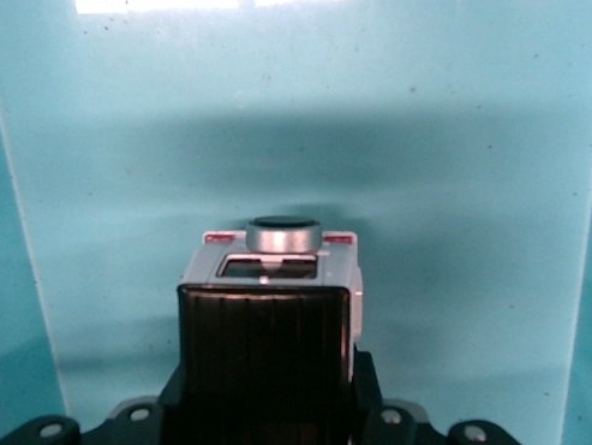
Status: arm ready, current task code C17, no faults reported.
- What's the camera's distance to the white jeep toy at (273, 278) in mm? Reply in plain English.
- Roughly 122 mm.
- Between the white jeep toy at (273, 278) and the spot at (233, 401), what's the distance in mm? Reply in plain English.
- I get 34 mm.
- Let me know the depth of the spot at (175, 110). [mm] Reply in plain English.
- The depth is 164 mm.
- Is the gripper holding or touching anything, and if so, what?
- It looks like the gripper has a toy jeep between its fingers.
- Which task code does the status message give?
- C17
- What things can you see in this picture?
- A toy jeep, a bin and a gripper
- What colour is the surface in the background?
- The background surface is light blue.
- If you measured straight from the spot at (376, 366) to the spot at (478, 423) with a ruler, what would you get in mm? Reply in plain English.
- My estimate is 90 mm.
